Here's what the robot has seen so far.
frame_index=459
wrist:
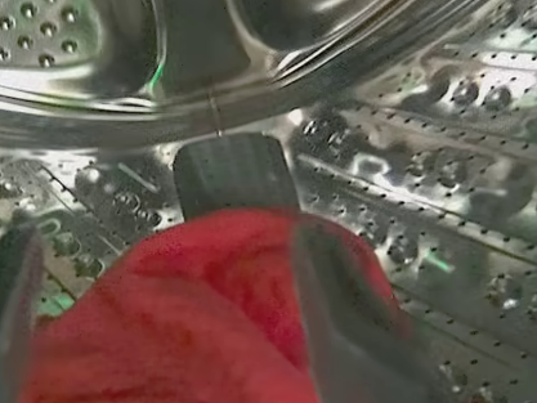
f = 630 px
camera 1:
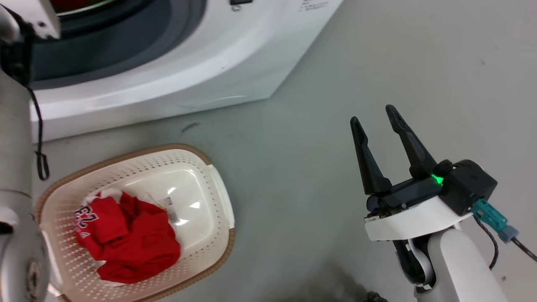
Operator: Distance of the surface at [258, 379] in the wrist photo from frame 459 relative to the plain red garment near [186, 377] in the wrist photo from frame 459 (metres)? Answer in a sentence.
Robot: It comes to 0.023 m.
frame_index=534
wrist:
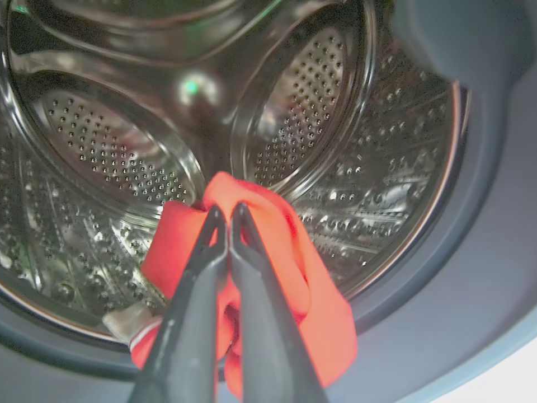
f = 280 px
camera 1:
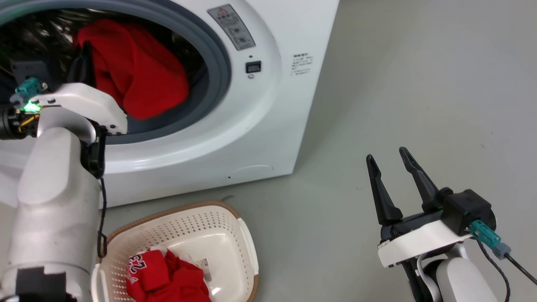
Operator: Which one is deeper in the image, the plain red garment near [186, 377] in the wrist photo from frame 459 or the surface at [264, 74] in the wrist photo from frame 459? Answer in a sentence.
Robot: The surface at [264, 74] in the wrist photo from frame 459 is farther.
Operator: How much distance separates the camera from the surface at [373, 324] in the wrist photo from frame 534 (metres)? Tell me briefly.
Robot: About 0.242 m.
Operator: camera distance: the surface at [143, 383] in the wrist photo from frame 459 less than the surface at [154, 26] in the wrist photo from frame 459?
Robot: yes
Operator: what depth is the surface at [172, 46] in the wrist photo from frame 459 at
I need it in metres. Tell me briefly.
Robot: 0.380 m, roughly.
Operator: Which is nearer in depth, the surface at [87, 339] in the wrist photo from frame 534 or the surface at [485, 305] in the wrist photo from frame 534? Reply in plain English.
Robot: Going with the surface at [485, 305] in the wrist photo from frame 534.
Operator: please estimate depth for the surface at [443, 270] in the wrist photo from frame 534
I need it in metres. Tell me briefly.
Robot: 0.210 m, roughly.
